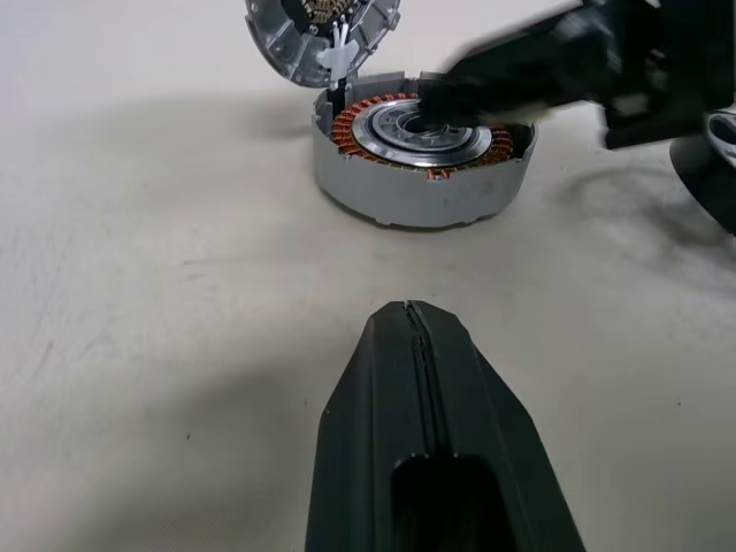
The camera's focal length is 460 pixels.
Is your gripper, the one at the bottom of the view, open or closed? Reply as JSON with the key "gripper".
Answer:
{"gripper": "closed"}
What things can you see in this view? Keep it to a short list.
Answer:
Opened motor with copper windings, black gripper, another black robot gripper or arm, pale table
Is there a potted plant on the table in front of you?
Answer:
No, there isn't.
depth from camera for the point at (x=426, y=288)
Report lengths in cm. Number only.
Answer:
15.8
Could you estimate how much farther the point at (x=420, y=161) is from the camera than the point at (x=43, y=322)? Report lengths in cm. Number only.
Answer:
3.3
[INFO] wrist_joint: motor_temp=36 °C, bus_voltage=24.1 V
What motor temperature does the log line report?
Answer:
36 °C
What distance separates the point at (x=239, y=215) from the camera? Report lengths in cm. Number only.
Answer:
18.4
